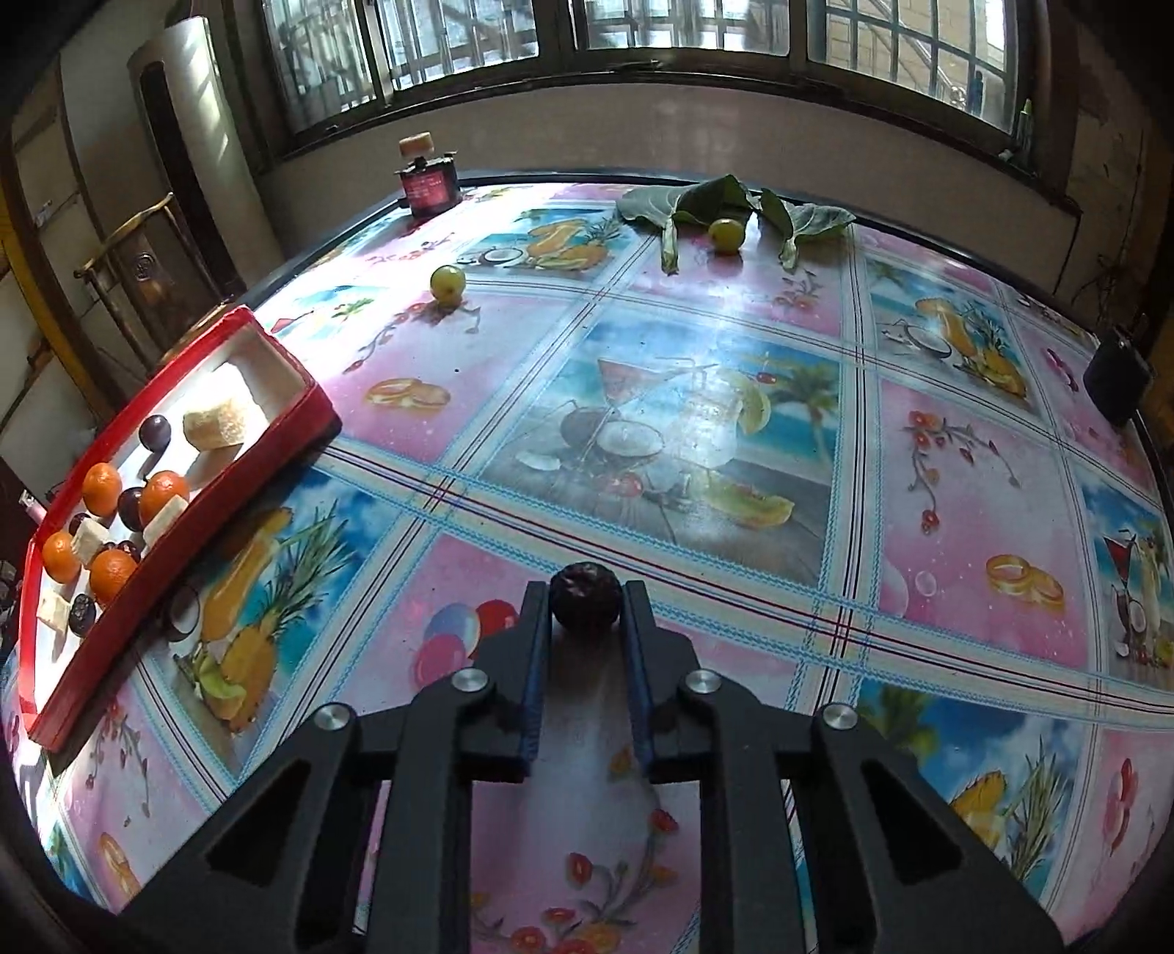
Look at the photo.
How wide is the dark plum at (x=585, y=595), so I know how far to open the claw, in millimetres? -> Approximately 18 mm.
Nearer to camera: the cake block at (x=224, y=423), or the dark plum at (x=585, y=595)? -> The dark plum is nearer.
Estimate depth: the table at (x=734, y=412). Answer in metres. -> 0.171 m, roughly.
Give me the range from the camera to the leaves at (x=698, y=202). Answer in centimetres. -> Maybe 27.6 cm.
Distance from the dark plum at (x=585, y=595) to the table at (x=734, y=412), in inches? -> About 4.0 in, straight-line.
